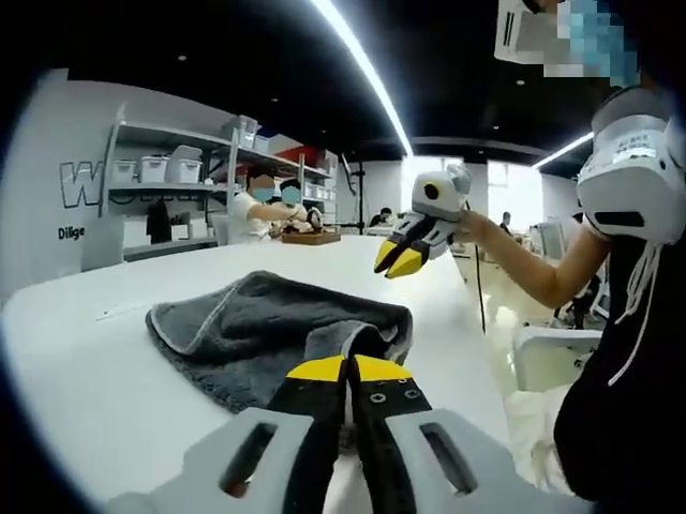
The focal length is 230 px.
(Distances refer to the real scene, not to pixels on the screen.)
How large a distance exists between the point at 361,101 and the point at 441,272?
3.517 m

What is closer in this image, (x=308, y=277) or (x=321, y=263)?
(x=308, y=277)

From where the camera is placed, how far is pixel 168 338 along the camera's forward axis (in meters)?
0.199

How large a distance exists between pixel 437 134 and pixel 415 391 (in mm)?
5509

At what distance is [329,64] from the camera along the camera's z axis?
206.9cm

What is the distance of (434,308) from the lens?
0.392m

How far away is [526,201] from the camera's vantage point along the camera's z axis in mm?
4488

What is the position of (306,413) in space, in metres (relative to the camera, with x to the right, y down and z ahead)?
(-0.014, 0.052, 0.062)

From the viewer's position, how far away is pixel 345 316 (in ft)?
0.891

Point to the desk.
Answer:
(97,375)

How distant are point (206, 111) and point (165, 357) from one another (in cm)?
346.3

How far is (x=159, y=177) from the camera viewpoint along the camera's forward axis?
143.9 centimetres

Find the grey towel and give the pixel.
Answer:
(273,332)

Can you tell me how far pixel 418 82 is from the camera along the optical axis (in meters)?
2.507

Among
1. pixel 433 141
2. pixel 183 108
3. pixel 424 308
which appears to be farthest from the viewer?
pixel 433 141

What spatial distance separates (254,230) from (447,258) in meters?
1.320

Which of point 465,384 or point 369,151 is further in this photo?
point 369,151

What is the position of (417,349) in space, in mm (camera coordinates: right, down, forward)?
(90, 118, 262)

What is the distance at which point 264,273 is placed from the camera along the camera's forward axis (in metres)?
0.289
